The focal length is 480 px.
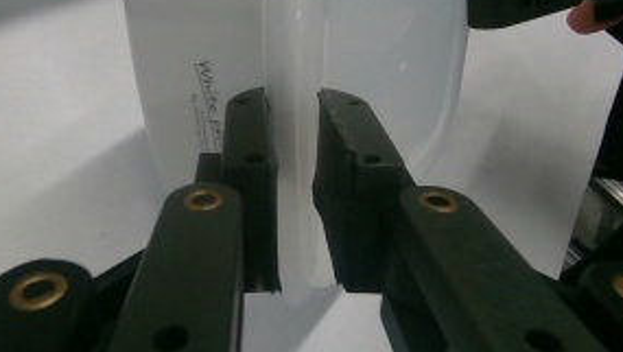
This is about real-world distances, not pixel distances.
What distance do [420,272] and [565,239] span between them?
25.4 centimetres

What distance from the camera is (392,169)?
0.083m

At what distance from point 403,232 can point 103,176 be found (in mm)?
129

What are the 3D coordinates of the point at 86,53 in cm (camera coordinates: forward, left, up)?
(18.7, 9.4, 5.1)

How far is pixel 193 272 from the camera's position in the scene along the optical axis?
2.39 inches

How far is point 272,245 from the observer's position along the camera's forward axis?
8.8 centimetres

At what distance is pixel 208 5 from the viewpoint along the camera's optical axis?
4.73 inches

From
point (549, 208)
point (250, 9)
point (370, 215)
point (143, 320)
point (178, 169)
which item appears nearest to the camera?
point (143, 320)

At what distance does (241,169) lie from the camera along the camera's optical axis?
0.082 metres

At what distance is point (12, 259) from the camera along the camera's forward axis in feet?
0.458

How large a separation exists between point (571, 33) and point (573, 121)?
0.122 m

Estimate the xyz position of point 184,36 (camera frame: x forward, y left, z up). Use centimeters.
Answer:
(12.8, 3.6, 3.9)

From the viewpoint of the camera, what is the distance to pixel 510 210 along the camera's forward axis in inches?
10.78

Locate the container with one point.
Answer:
(368, 22)

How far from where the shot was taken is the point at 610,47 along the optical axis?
1.521 ft

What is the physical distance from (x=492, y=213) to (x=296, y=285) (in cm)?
16.5

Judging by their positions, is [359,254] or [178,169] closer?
[359,254]

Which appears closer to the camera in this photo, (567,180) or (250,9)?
(250,9)
